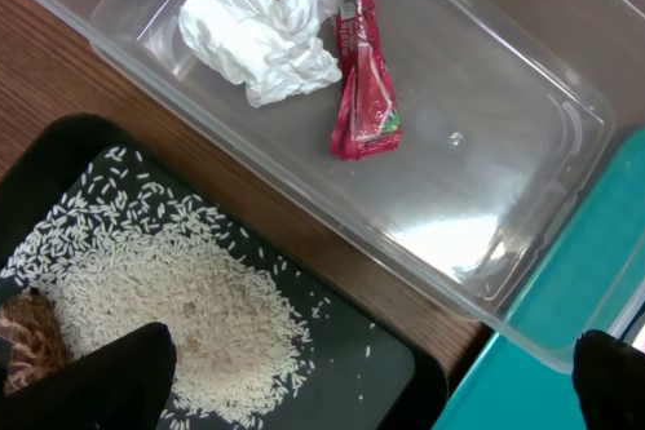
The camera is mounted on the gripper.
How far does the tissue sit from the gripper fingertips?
18.6 cm
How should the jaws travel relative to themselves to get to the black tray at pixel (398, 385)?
Right by 1.5 cm / down by 16.2 cm / forward by 12.5 cm
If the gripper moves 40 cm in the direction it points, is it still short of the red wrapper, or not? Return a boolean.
False
